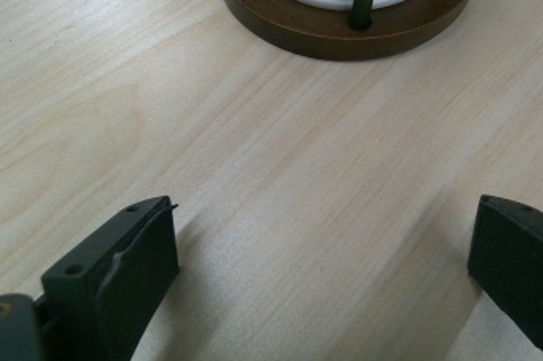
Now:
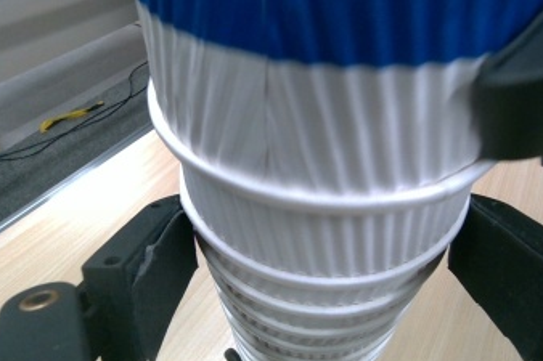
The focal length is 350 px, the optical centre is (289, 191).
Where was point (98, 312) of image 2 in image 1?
on the gripper
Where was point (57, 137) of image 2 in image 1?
out of view
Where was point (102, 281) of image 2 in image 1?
on the gripper
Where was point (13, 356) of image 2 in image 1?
on the gripper
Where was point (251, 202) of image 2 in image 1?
out of view
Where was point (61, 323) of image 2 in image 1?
on the gripper
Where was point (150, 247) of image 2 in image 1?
on the gripper
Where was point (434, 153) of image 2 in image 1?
out of view
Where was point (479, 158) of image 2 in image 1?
moved
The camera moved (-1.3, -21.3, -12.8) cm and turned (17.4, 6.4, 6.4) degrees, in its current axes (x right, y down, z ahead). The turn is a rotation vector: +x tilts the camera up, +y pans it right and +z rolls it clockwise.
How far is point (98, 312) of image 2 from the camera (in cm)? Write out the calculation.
Same point in image 1: it moves with the camera, so can't triangulate
Estimated depth: about 6.5 cm
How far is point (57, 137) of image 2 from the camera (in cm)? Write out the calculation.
Same point in image 1: out of view, so can't triangulate
Estimated depth: about 146.4 cm
